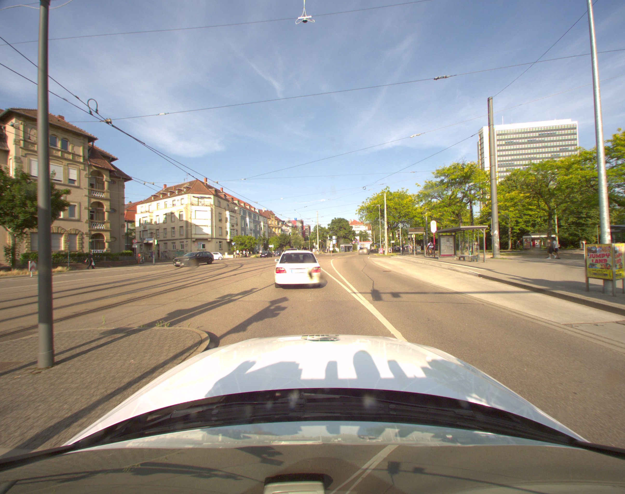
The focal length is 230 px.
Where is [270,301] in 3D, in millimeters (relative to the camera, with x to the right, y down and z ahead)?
(-1426, 1689, 7198)

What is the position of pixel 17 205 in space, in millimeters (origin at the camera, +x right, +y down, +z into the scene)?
(-22740, -3013, 17791)

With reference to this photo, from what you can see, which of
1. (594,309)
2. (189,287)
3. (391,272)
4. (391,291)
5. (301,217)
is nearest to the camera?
(594,309)

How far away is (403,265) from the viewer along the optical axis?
58.4 ft

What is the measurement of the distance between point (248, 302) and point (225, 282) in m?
4.90

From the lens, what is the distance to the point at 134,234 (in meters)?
62.7

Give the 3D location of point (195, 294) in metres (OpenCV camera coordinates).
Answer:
(-4.24, 1.67, 8.15)

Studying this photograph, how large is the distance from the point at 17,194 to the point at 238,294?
76.5 ft

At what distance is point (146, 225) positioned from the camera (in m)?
56.9

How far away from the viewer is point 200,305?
634 centimetres

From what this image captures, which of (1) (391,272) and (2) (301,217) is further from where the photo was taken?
(2) (301,217)

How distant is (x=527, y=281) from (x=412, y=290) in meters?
4.11

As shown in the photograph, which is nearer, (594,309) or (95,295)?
(594,309)

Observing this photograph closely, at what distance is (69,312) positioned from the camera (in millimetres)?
5996

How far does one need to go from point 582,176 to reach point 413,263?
663 inches

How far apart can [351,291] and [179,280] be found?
31.0 ft

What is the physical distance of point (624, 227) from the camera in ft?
86.6

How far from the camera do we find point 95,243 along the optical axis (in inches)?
1206

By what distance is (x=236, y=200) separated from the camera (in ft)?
225

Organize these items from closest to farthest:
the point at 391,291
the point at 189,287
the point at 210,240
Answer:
the point at 391,291 < the point at 189,287 < the point at 210,240

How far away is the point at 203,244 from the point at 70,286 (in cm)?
4484

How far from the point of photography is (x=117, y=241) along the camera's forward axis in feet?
108

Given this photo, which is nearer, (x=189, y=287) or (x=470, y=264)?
(x=189, y=287)
